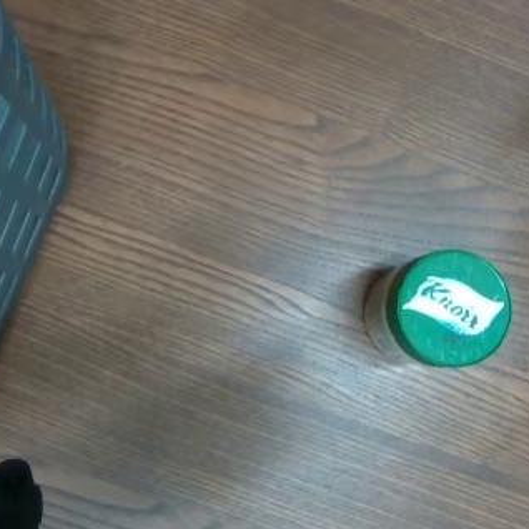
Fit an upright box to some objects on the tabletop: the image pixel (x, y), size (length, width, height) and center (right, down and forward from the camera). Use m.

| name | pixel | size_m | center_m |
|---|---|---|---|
| green lid jar | [446, 308] | [0.070, 0.062, 0.087] | [0.099, 0.029, 0.330] |

